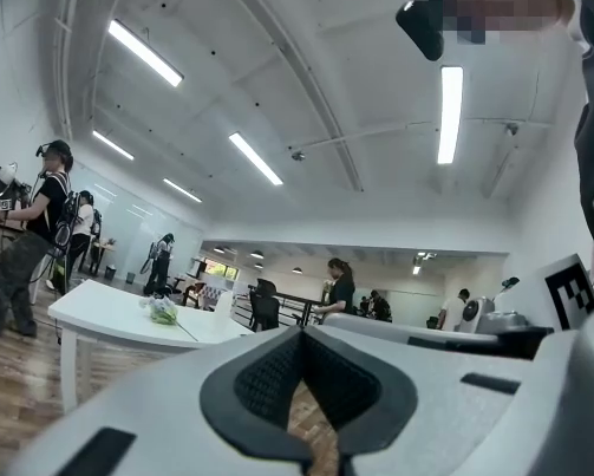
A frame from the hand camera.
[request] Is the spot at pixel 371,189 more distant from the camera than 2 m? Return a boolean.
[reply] True
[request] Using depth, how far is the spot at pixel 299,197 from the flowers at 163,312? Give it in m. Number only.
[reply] 4.24
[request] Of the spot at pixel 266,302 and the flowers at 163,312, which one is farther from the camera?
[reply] spot at pixel 266,302
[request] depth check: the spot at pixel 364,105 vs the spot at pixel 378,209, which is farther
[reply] spot at pixel 378,209
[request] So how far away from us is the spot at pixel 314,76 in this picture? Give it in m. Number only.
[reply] 1.81
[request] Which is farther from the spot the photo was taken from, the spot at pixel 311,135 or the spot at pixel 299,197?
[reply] spot at pixel 299,197
